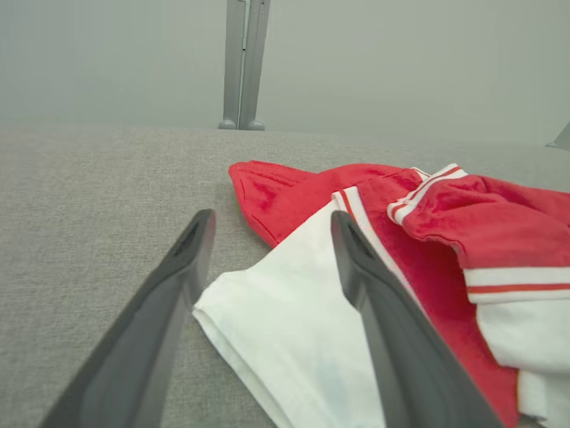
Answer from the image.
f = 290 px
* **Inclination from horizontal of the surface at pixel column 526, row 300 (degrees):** 45
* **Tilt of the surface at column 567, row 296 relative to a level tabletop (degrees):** 27
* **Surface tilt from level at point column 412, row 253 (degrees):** 39
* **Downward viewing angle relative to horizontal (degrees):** 41
